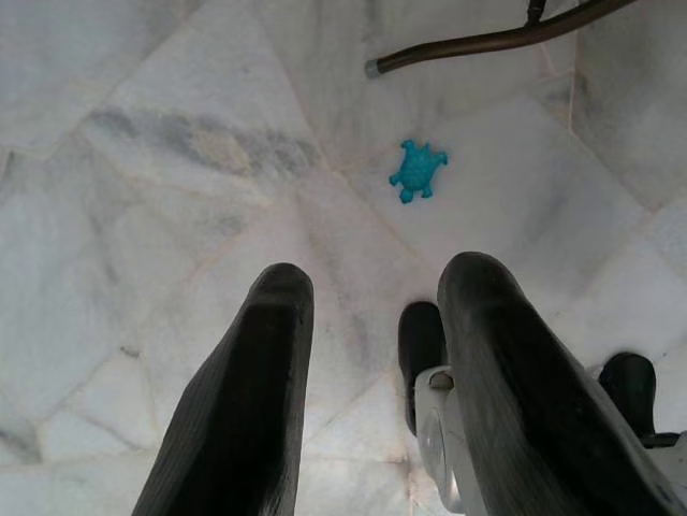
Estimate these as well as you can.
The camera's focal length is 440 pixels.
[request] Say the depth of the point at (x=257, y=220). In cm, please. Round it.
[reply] ~67 cm
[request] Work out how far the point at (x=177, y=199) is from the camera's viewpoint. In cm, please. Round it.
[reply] ~69 cm
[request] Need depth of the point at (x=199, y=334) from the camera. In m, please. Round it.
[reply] ~0.68 m
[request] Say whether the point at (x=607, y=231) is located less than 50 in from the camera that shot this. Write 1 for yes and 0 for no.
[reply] 1
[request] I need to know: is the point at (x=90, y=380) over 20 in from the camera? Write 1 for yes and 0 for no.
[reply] 1
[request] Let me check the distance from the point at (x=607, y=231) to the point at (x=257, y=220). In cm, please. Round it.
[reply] ~52 cm
